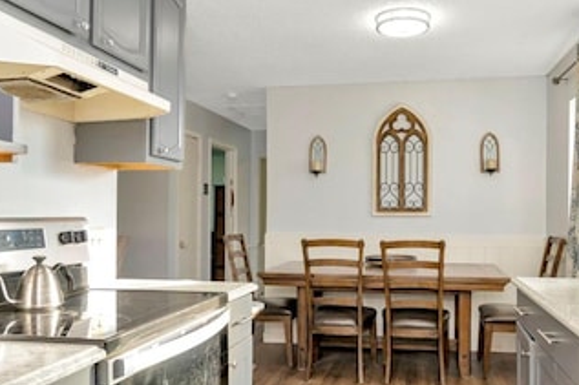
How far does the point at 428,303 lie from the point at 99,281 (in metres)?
2.12

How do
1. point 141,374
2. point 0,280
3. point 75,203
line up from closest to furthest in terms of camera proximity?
1. point 141,374
2. point 0,280
3. point 75,203

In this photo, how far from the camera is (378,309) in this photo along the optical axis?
14.9 feet

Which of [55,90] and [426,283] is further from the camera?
[426,283]

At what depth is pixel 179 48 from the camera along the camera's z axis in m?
2.67

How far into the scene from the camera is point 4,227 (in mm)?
1797

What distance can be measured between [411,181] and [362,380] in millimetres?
1918

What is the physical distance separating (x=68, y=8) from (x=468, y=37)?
2605 mm

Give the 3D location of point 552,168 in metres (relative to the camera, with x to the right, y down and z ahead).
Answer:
(2.23, -0.20, 4.26)

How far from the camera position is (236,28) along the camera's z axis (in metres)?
3.51

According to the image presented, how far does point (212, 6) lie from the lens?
123 inches

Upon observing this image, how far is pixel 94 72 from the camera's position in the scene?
5.41ft

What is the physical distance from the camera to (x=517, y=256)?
14.7ft

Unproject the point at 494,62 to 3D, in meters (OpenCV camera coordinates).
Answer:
(1.65, -1.03, 4.10)

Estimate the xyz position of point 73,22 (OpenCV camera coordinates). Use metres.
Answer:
(-0.71, -0.57, 1.87)

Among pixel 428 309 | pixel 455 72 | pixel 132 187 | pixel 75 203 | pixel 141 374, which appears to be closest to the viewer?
pixel 141 374

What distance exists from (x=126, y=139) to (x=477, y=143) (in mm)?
3315

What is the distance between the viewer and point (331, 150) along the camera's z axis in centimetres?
495

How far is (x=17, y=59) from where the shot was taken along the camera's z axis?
4.91ft

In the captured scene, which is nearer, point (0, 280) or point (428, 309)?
point (0, 280)

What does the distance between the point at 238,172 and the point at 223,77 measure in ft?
8.15

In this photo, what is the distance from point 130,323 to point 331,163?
369 cm

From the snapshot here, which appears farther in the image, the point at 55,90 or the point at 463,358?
the point at 463,358
